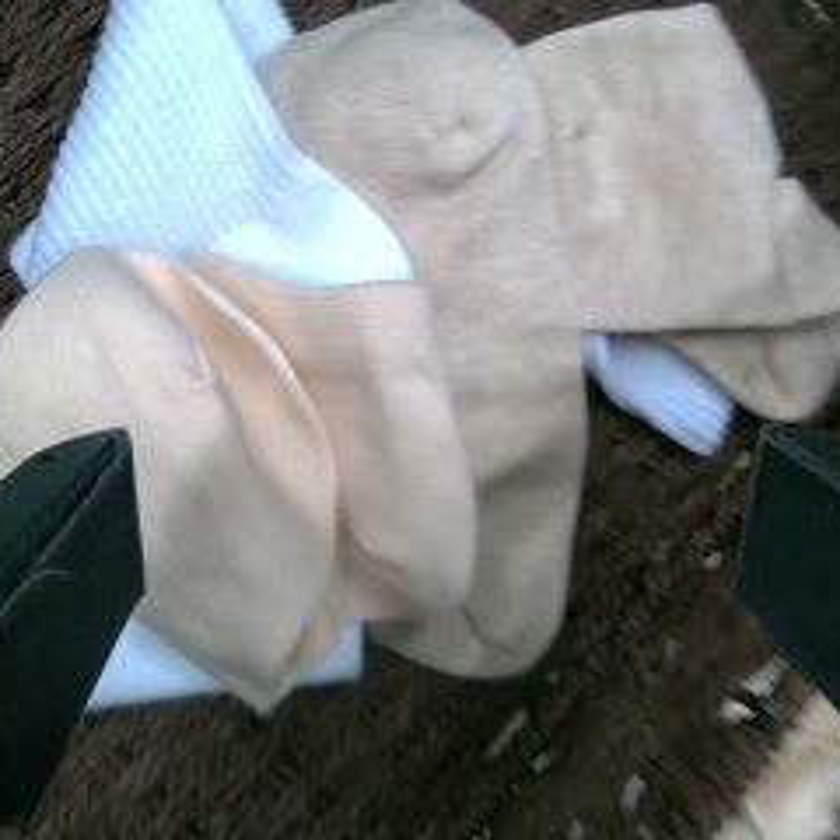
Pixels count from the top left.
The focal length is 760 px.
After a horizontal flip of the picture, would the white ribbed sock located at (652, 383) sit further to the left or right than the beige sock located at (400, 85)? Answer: left
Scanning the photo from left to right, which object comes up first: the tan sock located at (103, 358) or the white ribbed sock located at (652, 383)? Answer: the tan sock
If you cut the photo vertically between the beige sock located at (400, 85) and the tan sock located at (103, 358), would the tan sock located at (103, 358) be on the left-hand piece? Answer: yes
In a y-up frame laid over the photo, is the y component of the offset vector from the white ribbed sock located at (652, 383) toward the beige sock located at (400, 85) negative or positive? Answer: positive
